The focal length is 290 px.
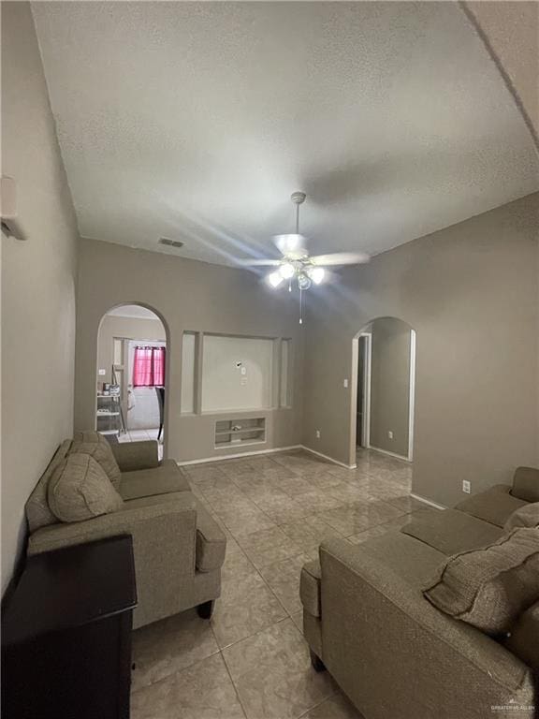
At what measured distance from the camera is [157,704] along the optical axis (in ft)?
4.32

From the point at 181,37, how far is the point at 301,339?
13.9 ft

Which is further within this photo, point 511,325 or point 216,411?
point 216,411

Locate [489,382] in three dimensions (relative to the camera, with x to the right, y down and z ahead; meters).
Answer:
(2.11, 0.22, 2.81)

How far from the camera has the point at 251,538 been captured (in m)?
2.59

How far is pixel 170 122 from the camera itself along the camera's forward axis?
6.11ft

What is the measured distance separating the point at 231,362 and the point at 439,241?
11.0ft

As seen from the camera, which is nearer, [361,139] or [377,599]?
[377,599]

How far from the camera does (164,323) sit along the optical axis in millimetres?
4234

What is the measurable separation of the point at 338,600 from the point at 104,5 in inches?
107

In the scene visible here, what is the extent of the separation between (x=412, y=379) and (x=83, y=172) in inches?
194

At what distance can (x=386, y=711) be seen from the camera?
1.05m

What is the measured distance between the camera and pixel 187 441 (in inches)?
171

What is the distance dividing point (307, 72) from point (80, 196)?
7.72 ft

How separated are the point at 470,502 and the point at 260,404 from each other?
3.41 m

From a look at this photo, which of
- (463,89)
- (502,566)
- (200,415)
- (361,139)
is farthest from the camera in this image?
(200,415)

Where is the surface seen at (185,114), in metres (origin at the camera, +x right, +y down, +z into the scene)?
(-0.51, -1.50, 1.80)

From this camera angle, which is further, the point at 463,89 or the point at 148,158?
the point at 148,158

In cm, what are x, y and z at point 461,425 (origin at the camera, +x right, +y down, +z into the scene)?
(198, 68, 302)

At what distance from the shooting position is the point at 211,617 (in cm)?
179

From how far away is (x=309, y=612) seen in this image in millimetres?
1403

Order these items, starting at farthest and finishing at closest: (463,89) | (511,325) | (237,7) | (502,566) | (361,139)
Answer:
1. (511,325)
2. (361,139)
3. (463,89)
4. (237,7)
5. (502,566)

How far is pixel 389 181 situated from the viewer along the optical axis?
240 centimetres
